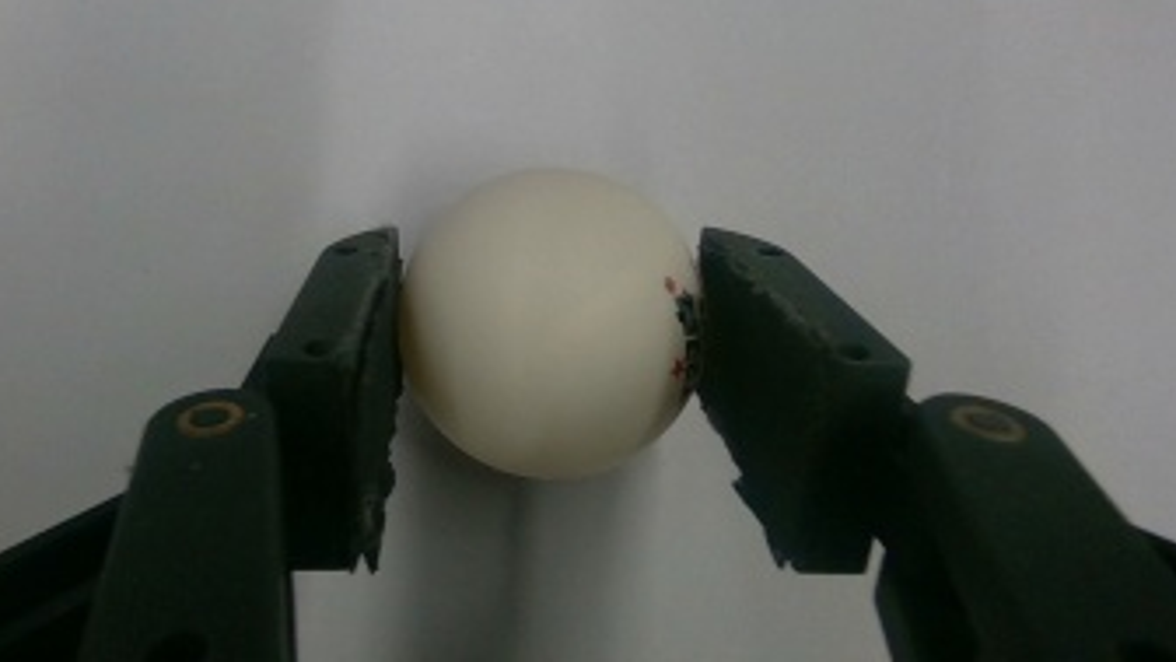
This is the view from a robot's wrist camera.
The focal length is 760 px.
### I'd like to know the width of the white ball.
about 3.3 cm

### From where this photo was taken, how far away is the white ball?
about 7.8 cm

